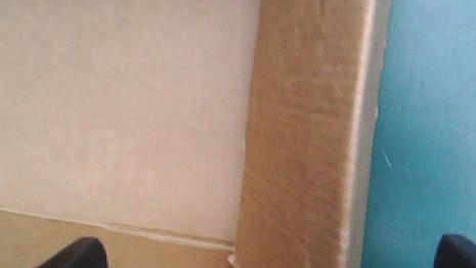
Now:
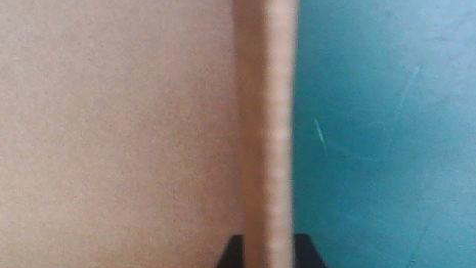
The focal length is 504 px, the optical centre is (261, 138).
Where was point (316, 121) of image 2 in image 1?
[385, 152]
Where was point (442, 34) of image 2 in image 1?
[457, 90]
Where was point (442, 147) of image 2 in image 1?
[470, 161]
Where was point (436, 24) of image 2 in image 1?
[452, 85]
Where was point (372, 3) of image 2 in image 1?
[411, 77]
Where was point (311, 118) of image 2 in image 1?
[381, 150]
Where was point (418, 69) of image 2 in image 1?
[445, 113]
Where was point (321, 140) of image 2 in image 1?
[390, 164]
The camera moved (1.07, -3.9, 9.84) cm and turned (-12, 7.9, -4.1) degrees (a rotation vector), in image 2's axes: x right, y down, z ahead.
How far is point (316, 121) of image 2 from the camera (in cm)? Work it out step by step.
Match in image 1: (385, 152)
Lens distortion: small
Without the rotation = (385, 152) rotated by (12, -7.9, 4.1) degrees = (317, 53)
Shift in y = 53 - 121 = -68 px
Pixels from centre = 53 - 138 = -85 px
Depth = (focal length * move down - pixels from centre * move ahead) / shift = (504 * (-3.9) - (-85) * 9.84) / (-68) = (-1965.6 - (-836.4)) / (-68) = -1129.2 / (-68) = 16.6 cm
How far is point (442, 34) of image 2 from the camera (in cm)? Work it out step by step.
Match in image 1: (457, 90)
Lens distortion: small
Without the rotation = (457, 90) rotated by (12, -7.9, 4.1) degrees = (393, -4)
Shift in x = 393 - 442 = -49 px
Pixels from centre = 393 - 261 = 132 px
Depth = (focal length * move right - pixels from centre * move ahead) / shift = (504 * 1.07 - 132 * 9.84) / (-49) = (539.28 - 1298.88) / (-49) = -759.6 / (-49) = 15.5 cm
